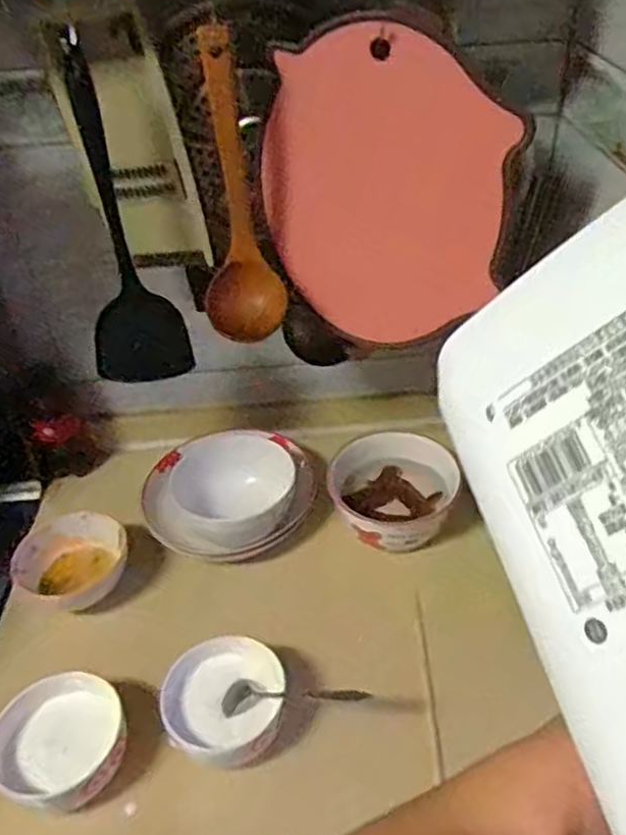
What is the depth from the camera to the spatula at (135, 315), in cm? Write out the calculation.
Edge pixels: (70, 23), (131, 383)
Real size across the view ≈ 35.7 cm
Apparent size = √((131 − 70)² + (383 − 23)²) = 365 px
Focal length ≈ 710 px
Distance from the camera = focal length × real size / apparent size = 710 × 35.7 / 365 = 69.4 cm
